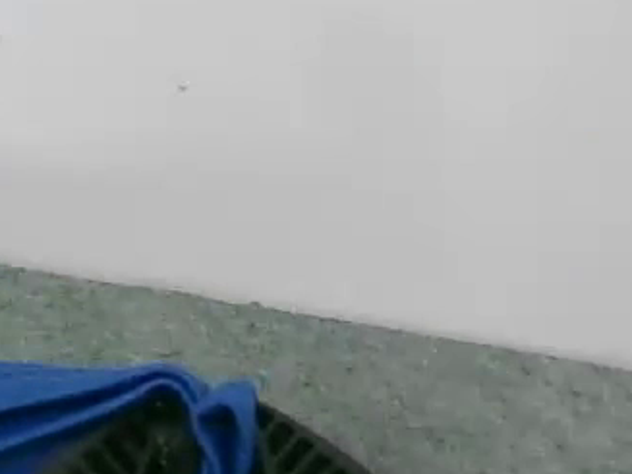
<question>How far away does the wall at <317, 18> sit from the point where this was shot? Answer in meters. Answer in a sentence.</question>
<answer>In this image, the depth of the wall at <317, 18> is roughly 0.362 m.</answer>
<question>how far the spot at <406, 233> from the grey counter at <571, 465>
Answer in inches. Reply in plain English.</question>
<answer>Straight-line distance, the spot at <406, 233> to the grey counter at <571, 465>: 6.0 in.</answer>
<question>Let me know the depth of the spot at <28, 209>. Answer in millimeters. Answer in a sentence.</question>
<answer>The distance from the camera to the spot at <28, 209> is 432 mm.</answer>
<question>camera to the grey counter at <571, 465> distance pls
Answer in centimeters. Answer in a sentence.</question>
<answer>From where the picture was taken, the grey counter at <571, 465> is about 47.0 cm away.</answer>
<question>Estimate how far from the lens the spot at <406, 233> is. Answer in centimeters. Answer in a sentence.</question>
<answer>The spot at <406, 233> is at a depth of 45.9 cm.</answer>
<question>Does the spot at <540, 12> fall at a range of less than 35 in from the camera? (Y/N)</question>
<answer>Y</answer>
